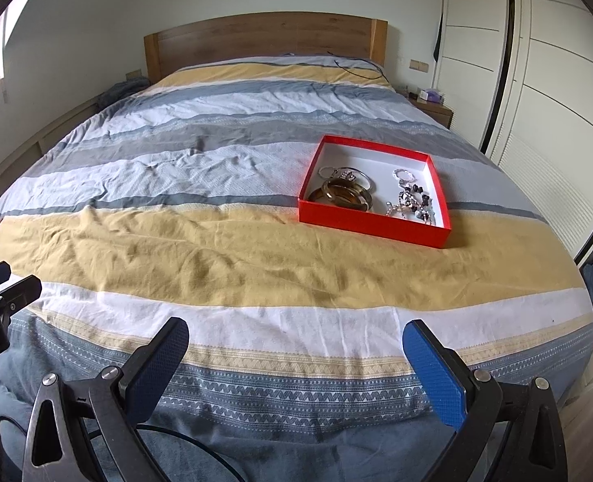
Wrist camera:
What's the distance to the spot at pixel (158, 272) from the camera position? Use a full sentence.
From where the picture was taken, the spot at pixel (158, 272) is about 0.258 m away.
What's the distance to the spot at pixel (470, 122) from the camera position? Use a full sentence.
From where the picture was taken, the spot at pixel (470, 122) is about 1.253 m away.
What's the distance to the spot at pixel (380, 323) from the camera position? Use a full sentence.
From where the picture was taken, the spot at pixel (380, 323) is about 0.220 m away.
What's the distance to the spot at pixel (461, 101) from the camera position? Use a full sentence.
From where the picture was taken, the spot at pixel (461, 101) is about 1.299 m away.
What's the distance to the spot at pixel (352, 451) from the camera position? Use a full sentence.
From where the picture was taken, the spot at pixel (352, 451) is about 0.146 m away.
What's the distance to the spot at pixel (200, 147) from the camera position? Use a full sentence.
From where the picture was taken, the spot at pixel (200, 147) is about 0.496 m away.
